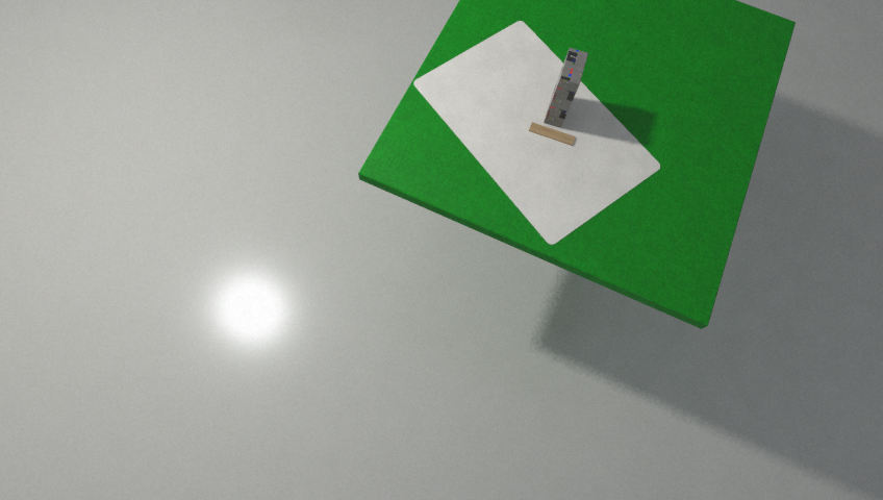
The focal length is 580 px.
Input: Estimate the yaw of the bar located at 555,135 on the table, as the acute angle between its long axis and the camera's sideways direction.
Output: 20 degrees
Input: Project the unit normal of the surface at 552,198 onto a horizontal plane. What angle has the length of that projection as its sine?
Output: 0 degrees
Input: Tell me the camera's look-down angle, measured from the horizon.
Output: 69 degrees
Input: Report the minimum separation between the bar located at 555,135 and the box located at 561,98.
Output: 9mm
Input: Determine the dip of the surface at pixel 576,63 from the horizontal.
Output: 0 degrees
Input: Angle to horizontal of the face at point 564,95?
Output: 90 degrees
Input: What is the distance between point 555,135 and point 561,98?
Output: 91mm
